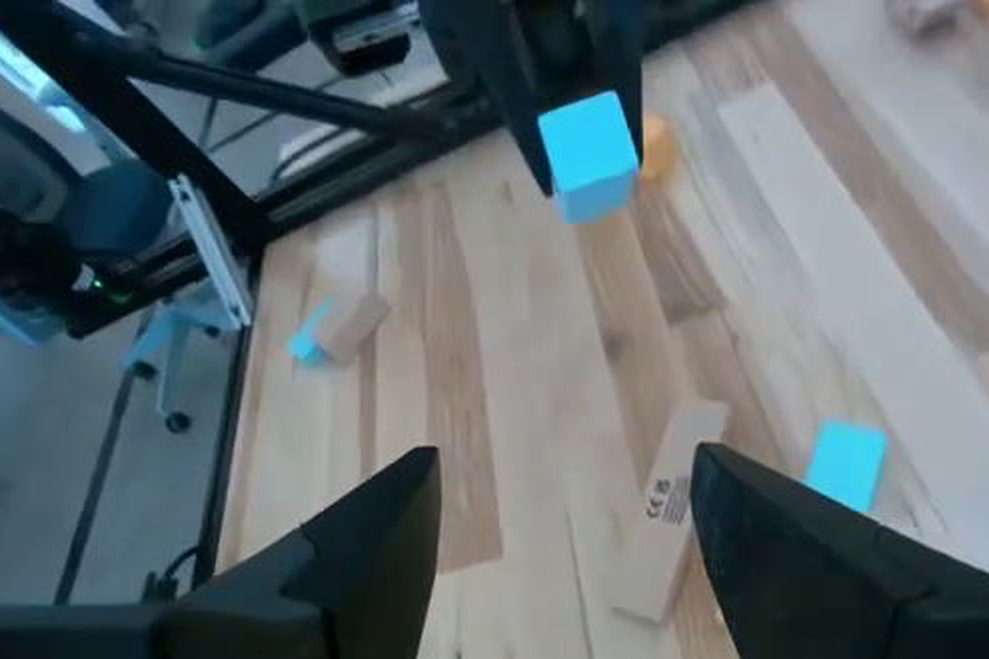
**Before I pick it up, is the cyan block at (586, 136) wider than 0.7 inches? True or false?**
True

**Length of the cyan block at (586, 136)? (in inches)**
1.6 inches

